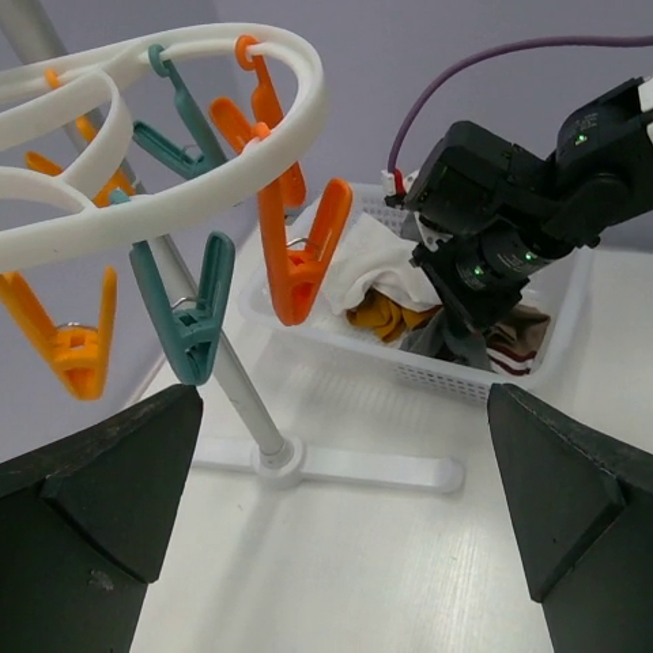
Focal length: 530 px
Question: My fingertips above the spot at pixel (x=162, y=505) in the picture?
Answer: Yes.

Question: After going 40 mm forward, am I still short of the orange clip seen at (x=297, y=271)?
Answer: yes

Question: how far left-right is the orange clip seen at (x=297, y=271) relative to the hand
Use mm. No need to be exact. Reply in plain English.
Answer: Laterally, the orange clip seen at (x=297, y=271) lies away from the gripper tips by 21 mm left.

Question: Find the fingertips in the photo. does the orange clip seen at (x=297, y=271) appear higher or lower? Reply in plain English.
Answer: In the photo, the orange clip seen at (x=297, y=271) appears higher than the fingertips.

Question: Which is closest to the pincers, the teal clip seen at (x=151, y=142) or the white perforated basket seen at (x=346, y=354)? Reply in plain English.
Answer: Looking at the teal clip seen at (x=151, y=142) and the white perforated basket seen at (x=346, y=354), the one closer to the robot's fingers is the teal clip.

